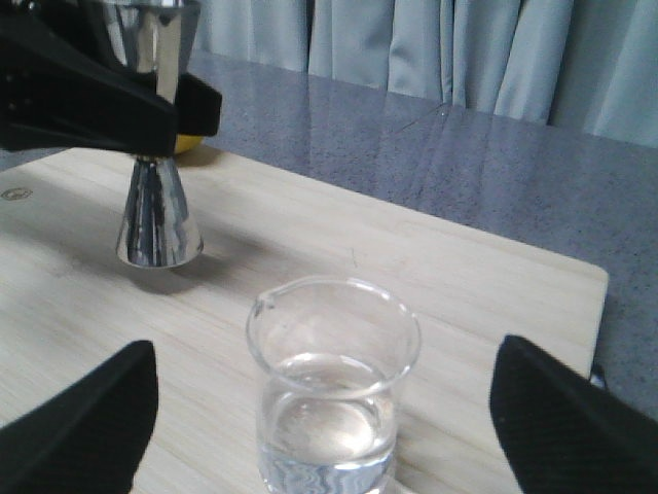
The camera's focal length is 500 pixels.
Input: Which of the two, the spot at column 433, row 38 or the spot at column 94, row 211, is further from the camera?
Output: The spot at column 433, row 38
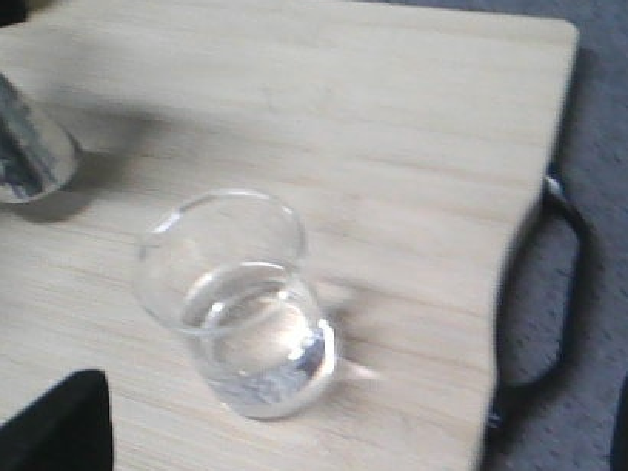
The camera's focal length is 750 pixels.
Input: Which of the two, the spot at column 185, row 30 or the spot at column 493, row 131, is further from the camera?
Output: The spot at column 185, row 30
